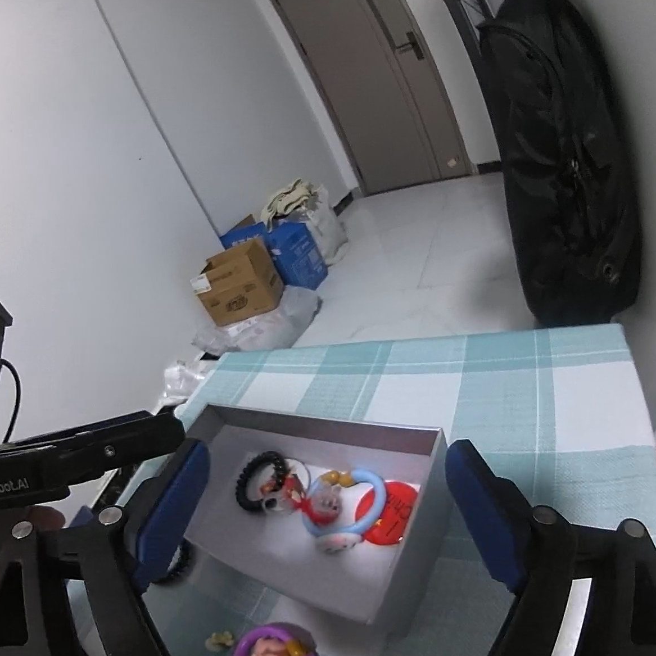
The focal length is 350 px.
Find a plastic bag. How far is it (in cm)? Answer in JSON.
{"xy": [275, 329], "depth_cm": 113.4}
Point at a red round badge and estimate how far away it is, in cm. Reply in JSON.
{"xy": [387, 532], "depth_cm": 17.6}
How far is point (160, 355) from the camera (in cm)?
111.0
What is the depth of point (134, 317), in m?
1.028
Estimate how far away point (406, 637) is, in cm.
12.6
